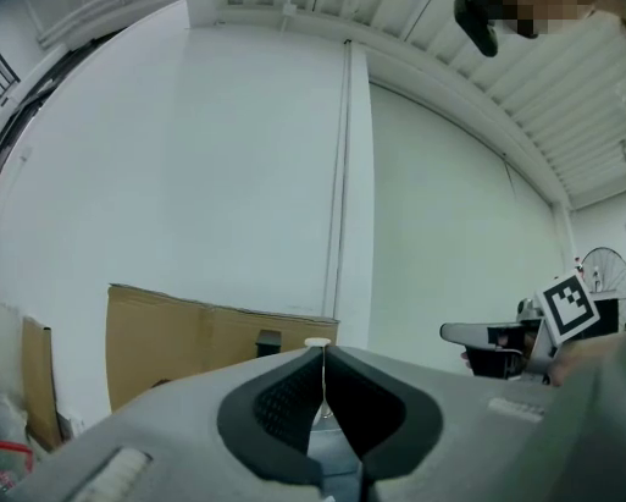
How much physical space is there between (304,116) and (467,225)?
104.8 cm

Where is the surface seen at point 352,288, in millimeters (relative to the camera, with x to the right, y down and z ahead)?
(99, 97, 455)

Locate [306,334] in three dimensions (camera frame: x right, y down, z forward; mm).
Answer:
(-16, 190, 398)

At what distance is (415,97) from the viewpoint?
1044 mm

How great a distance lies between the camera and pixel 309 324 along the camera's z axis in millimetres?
404

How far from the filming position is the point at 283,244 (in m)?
0.479

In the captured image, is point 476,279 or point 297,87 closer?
point 297,87

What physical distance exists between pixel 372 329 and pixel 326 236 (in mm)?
424

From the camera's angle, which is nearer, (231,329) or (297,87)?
(231,329)

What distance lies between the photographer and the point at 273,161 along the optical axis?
53.2cm

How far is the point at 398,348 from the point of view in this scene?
655mm

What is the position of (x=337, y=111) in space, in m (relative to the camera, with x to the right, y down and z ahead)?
(0.090, -0.562, 0.640)

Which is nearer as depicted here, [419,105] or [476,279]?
[476,279]

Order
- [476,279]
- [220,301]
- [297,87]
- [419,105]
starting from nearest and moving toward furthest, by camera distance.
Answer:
[220,301]
[297,87]
[476,279]
[419,105]

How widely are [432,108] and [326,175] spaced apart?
1.354m

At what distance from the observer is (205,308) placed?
376mm

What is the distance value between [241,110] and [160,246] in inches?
20.76

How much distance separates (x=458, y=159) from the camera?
3.293ft

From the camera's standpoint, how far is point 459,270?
0.797 m

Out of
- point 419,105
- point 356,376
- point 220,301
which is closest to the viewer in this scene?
point 356,376

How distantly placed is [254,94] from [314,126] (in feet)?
0.933

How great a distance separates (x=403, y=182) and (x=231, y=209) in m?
0.801

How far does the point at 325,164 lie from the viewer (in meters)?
0.565
